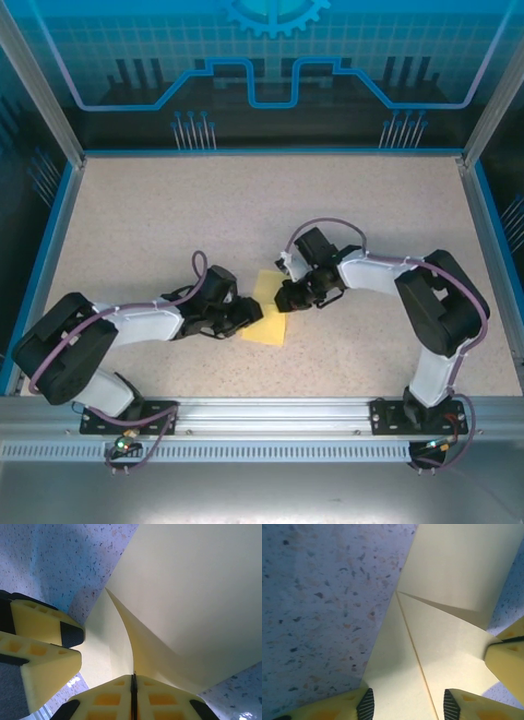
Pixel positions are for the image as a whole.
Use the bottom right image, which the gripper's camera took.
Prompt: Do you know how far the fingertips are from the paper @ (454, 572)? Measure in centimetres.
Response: About 7 cm from the paper @ (454, 572).

